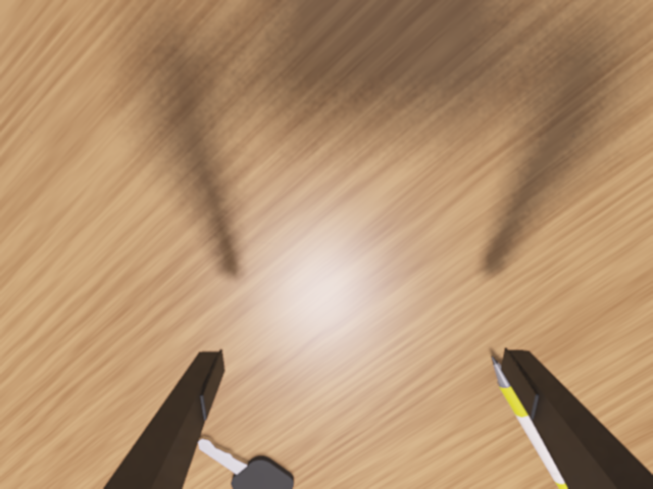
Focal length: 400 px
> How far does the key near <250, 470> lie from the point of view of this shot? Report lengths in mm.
It's 198 millimetres away.
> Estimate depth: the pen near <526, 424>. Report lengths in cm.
18.1 centimetres, roughly.
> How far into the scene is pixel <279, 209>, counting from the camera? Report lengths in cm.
That's 15.6 centimetres.
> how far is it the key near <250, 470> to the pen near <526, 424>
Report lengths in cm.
Around 13.3 centimetres.
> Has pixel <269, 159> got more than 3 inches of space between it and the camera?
yes
